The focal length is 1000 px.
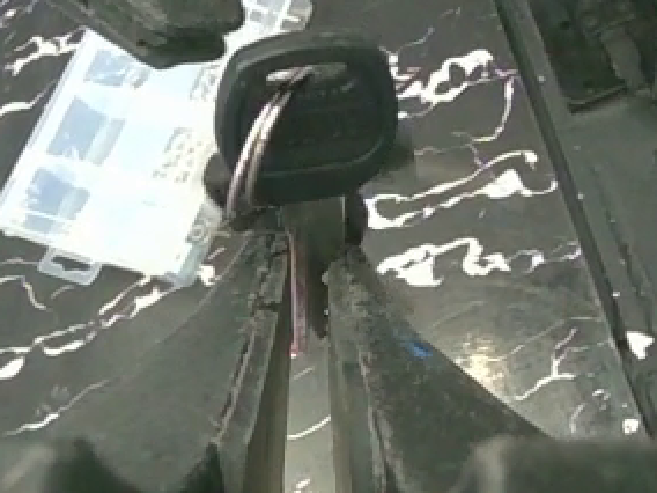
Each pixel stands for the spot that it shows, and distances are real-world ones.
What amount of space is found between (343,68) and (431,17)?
18.44 inches

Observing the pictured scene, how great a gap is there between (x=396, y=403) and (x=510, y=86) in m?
0.466

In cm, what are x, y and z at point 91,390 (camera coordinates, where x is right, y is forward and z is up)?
(-13.3, 57.0, -7.9)

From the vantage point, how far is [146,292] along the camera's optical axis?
0.581 metres

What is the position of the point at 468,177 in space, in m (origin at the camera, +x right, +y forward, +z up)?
(0.073, 0.522, 0.037)

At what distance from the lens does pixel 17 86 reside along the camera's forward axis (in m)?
0.706

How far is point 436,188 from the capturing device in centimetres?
52.8

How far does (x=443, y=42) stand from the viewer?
0.563m

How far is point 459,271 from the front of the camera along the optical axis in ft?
1.653

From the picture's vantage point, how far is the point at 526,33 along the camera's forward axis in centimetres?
54.2

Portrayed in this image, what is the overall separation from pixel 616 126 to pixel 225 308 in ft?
1.378

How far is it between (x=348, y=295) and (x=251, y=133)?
2.2 cm

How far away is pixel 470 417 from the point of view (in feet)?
0.280

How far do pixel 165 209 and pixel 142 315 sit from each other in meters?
0.063

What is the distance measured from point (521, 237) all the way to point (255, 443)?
42.9 cm

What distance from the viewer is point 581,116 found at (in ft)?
1.671

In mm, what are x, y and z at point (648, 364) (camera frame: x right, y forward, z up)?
(141, 449, -51)

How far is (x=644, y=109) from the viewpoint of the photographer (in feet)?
1.625
